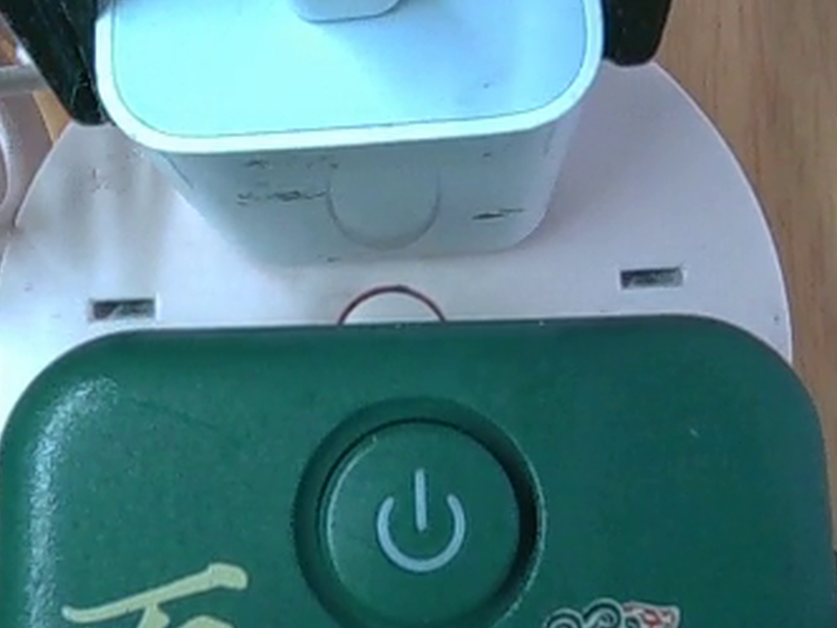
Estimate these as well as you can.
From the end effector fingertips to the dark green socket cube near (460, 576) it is 37mm.
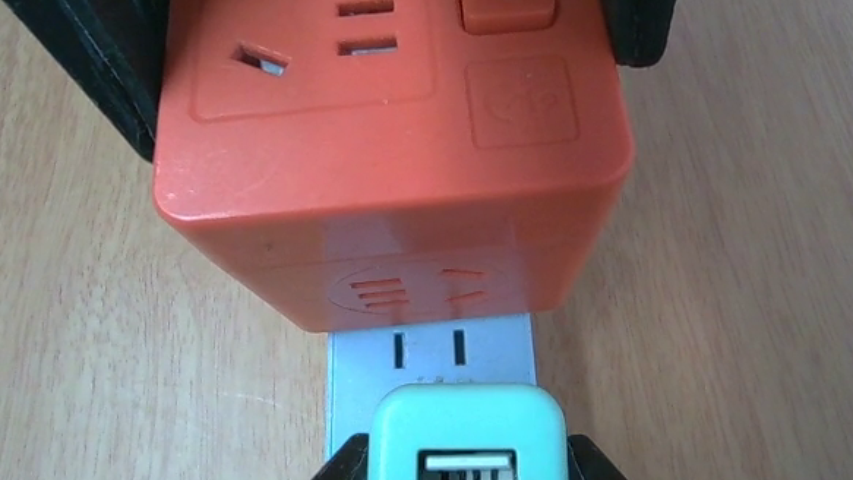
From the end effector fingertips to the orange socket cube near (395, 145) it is 55mm.
